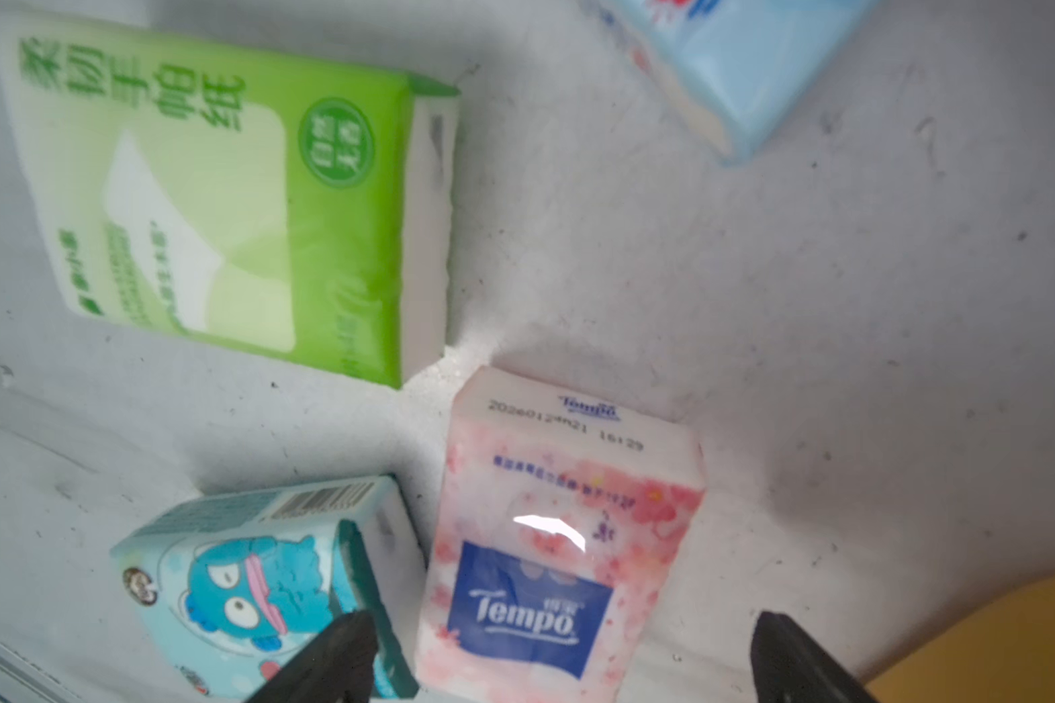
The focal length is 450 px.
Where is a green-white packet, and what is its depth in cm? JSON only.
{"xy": [238, 181], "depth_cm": 7.5}
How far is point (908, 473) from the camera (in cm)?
10.4
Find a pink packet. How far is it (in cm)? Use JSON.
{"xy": [574, 486], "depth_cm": 8.9}
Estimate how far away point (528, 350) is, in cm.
10.9
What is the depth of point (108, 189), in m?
0.080
